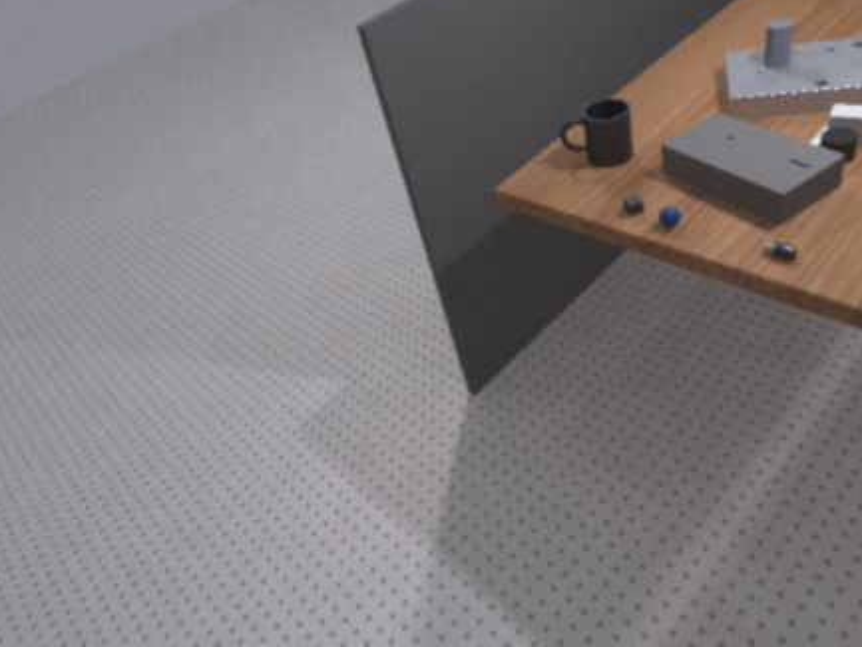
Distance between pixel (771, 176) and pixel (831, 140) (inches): 5
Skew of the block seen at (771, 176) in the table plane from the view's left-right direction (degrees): 59
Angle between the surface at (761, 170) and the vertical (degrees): 90
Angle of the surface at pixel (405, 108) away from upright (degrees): 0
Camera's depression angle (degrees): 42
